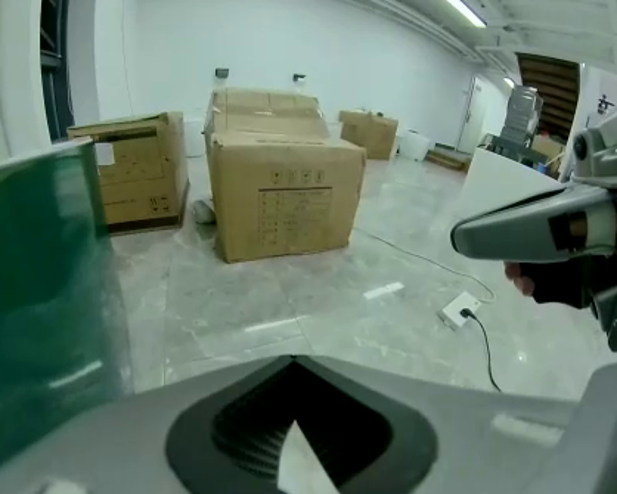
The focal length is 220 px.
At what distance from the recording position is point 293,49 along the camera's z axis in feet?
7.909

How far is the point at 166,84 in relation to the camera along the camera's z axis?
6.579 feet

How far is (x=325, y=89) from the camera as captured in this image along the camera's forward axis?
2911 millimetres

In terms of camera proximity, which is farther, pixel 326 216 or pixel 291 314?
pixel 326 216

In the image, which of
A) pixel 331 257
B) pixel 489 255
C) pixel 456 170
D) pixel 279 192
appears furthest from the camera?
pixel 456 170

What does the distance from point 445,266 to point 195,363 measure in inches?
43.59

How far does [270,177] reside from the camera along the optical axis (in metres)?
0.695

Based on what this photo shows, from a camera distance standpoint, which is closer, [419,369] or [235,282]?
[419,369]

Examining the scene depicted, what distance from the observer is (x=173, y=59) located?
1.889m

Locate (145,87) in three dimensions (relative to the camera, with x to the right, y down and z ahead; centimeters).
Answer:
(-187.1, -189.6, 189.6)

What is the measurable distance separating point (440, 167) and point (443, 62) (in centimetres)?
219.2

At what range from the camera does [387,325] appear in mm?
687

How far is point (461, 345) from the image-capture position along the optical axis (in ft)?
2.088

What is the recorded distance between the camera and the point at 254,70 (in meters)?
2.386

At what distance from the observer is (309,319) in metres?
0.669

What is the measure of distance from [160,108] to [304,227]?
270.7cm

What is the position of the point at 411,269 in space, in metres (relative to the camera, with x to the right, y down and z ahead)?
(0.458, 0.098, 0.959)

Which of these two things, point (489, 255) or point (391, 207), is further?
point (391, 207)

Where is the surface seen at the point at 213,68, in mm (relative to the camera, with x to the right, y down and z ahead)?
(-1124, -2209, 2163)

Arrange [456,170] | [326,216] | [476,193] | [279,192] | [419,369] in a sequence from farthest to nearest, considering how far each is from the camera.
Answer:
[456,170], [476,193], [326,216], [279,192], [419,369]

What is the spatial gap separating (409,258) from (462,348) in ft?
1.597

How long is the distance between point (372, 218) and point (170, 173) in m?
1.118

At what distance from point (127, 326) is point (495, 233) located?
77.7 cm
